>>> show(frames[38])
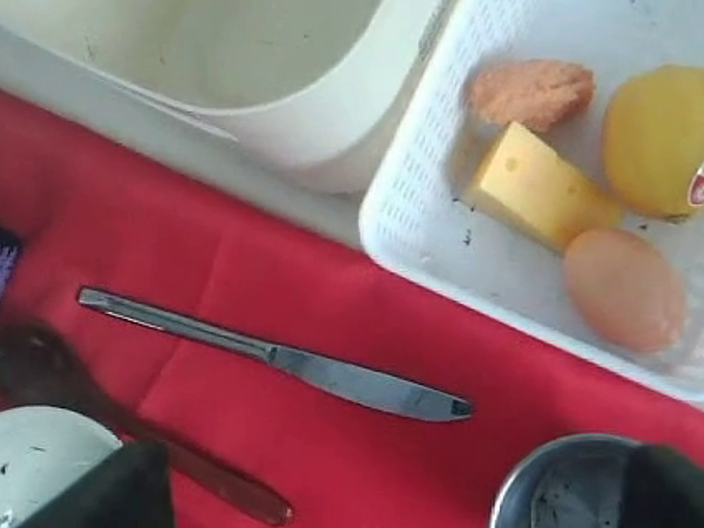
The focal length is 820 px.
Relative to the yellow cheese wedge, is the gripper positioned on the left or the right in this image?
Left.
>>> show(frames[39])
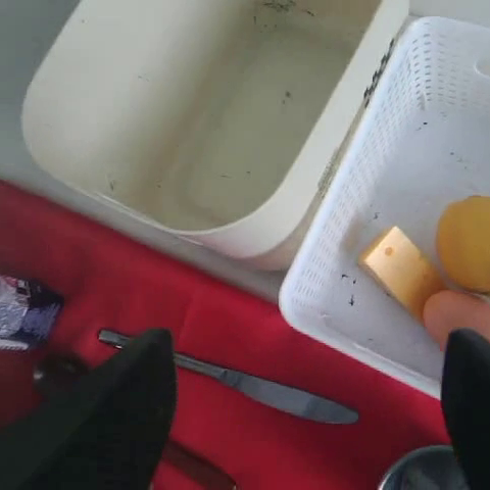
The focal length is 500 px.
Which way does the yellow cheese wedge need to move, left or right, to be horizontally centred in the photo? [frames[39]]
Left.
